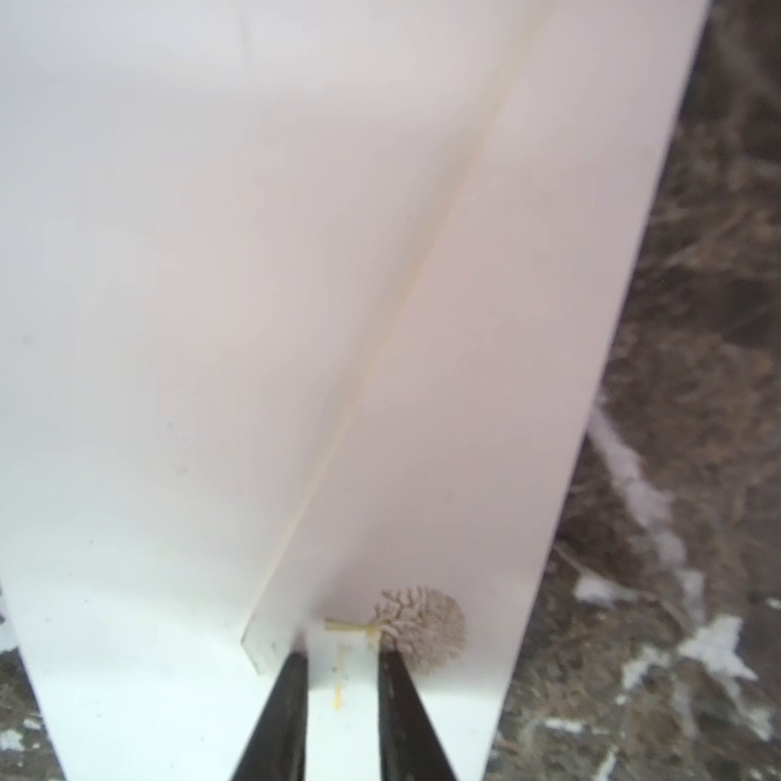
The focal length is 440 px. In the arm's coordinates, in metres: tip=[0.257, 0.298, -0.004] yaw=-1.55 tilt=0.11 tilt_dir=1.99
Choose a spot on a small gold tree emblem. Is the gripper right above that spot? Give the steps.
Small gold tree emblem: at (423, 625)
Where the gripper would land: (335, 641)
Gap right in the image ≈ 0.018 m
Gap up in the image ≈ 0.008 m
Image right, in the arm's axes = (cos(yaw), sin(yaw)) = (cos(-1.55), sin(-1.55)) = (0.021, -1.000)
Image up, in the arm's axes = (-sin(yaw), cos(yaw)) = (1.000, 0.021)
Move = gap right × image right + gap up × image up = 0.018 × (0.021, -1.000) + 0.008 × (1.000, 0.021) = (0.008, -0.018) m
Goal = tip + move = (0.257, 0.298) + (0.008, -0.018) = (0.265, 0.280) m
Length of the move = √(0.008² + (-0.018)²) = 0.01970 m
Lined up (within 0.02 m)? 0.01970 < 0.02, so yes
